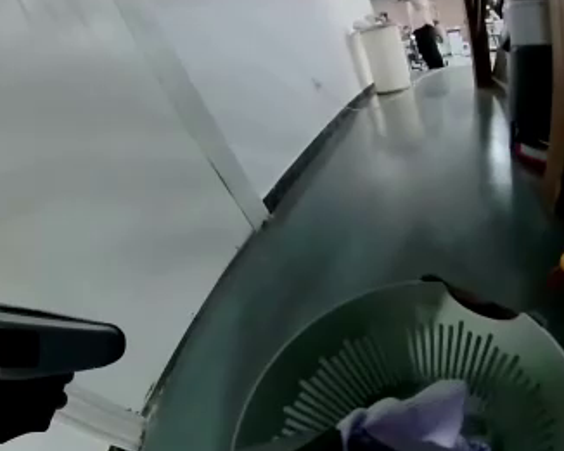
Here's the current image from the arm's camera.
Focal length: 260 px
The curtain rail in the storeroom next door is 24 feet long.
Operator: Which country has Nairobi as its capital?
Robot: Kenya
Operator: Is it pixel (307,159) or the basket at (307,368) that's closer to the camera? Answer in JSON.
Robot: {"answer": "basket at (307,368)"}
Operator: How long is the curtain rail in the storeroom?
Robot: The curtain rail is 24 feet long.
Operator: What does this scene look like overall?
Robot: It shows an indoor space with a smooth, shiny floor running alongside a pale wall, seen at a tilt through a wide-angle lens. A slotted container with some fabric in it is close to the camera. Part of a person can be seen in the far background.
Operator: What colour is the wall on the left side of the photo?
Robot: The wall is white.
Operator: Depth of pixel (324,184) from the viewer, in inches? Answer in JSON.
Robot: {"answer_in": 53.4}
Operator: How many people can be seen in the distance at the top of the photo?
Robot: One person can be seen there.
